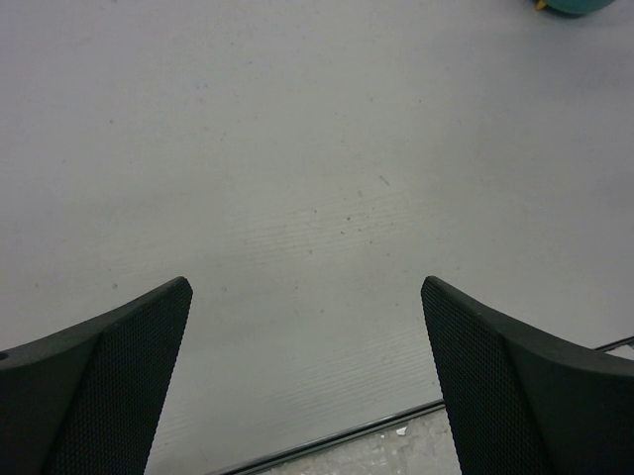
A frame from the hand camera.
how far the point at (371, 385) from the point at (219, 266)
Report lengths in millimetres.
176 mm.
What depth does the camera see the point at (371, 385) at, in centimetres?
35.1 cm.
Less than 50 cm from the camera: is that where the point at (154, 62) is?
Yep.
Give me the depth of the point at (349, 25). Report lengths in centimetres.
41.9 cm.
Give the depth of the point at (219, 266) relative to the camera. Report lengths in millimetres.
348 mm.
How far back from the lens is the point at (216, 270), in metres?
0.347 m.
